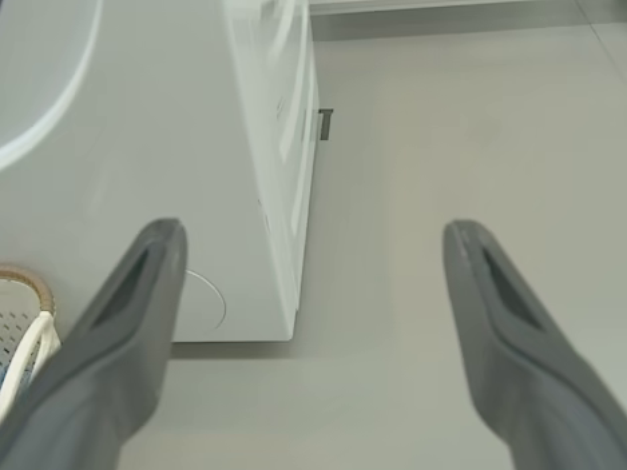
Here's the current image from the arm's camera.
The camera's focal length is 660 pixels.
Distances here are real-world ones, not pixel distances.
A straight line from pixel [352, 263] to pixel [293, 238] would be 104 mm long.
The distance separating pixel [600, 27] and pixel [43, 313] is roughly 989 mm.
In camera coordinates, pixel [534, 215] has a depth of 753 mm.
